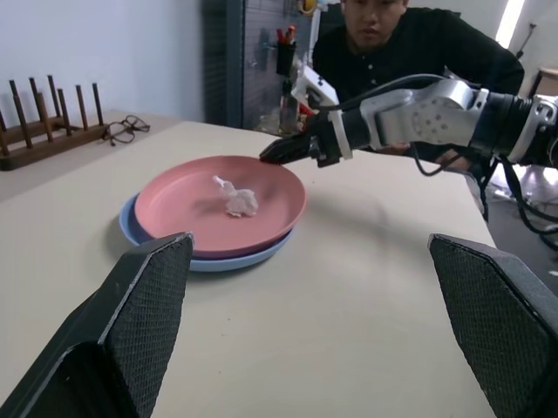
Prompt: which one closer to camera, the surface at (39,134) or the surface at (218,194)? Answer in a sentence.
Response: Of the two, the surface at (39,134) and the surface at (218,194), the one nearest the camera is the surface at (218,194).

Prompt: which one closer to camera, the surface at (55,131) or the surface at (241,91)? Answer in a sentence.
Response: Of the two, the surface at (55,131) and the surface at (241,91), the one nearest the camera is the surface at (55,131).

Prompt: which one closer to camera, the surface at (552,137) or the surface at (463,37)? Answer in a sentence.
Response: Of the two, the surface at (552,137) and the surface at (463,37), the one nearest the camera is the surface at (552,137).

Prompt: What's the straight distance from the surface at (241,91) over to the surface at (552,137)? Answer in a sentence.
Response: The segment joining the surface at (241,91) and the surface at (552,137) has a length of 1011 mm.

